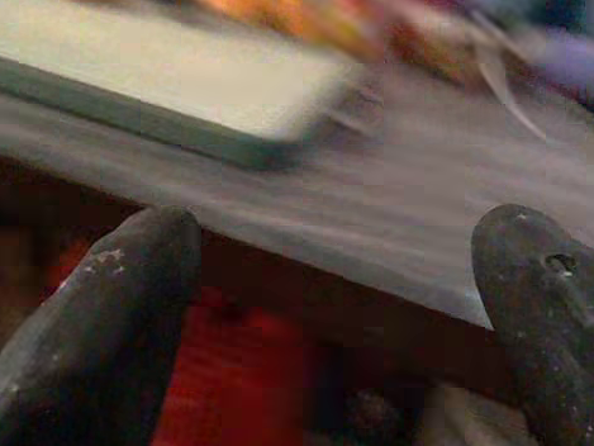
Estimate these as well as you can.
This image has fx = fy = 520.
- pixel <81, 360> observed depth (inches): 2.3
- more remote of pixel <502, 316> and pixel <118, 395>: pixel <502, 316>
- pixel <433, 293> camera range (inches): 8.1
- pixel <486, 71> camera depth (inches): 20.0
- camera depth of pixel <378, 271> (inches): 8.2
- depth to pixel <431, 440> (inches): 31.5
